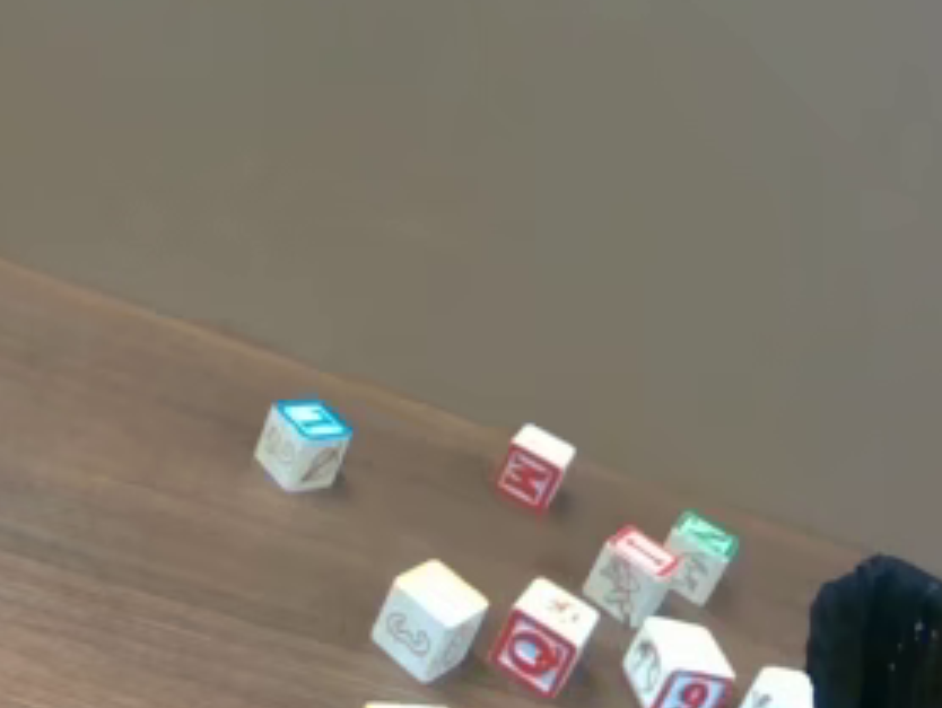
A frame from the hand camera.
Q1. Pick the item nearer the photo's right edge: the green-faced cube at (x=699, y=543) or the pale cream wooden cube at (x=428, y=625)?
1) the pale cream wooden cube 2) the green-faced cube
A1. 2) the green-faced cube

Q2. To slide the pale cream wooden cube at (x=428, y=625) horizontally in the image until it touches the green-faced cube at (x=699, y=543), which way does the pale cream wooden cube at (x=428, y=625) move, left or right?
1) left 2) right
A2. 2) right

